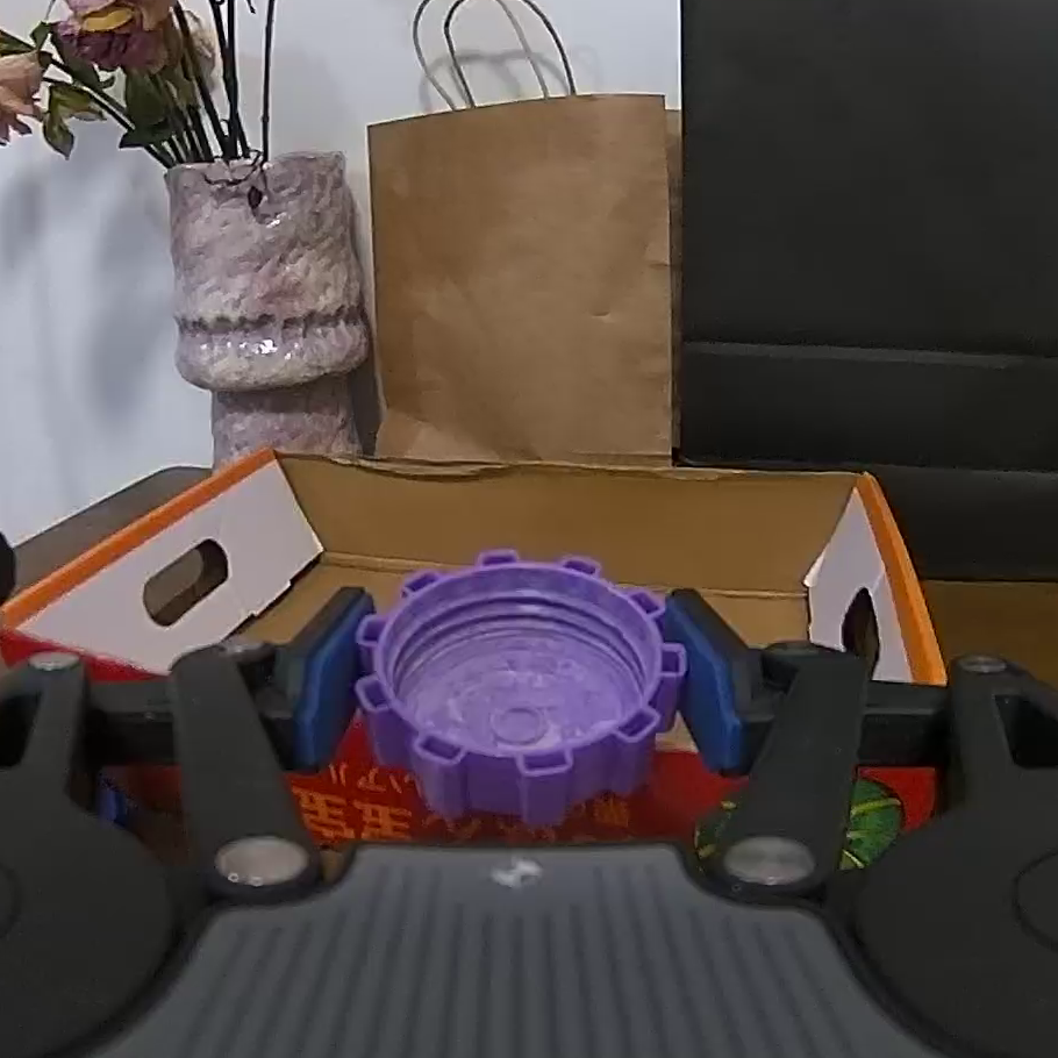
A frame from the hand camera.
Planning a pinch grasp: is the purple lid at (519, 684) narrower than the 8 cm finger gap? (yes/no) yes
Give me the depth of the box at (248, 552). roughly 43.5 cm
